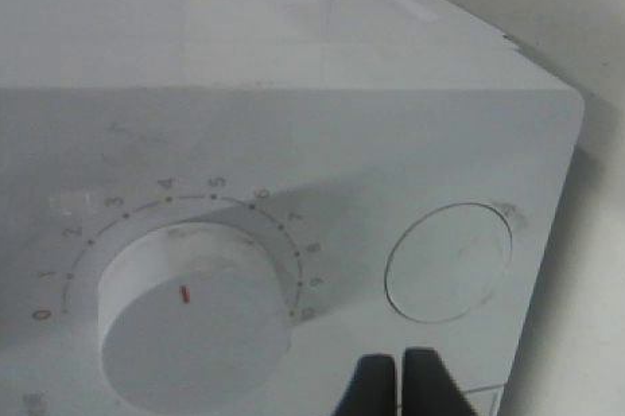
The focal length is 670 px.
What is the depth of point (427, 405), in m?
0.096
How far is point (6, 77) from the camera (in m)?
0.112
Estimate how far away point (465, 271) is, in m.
0.165
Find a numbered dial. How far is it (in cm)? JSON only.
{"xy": [193, 310], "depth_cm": 12.5}
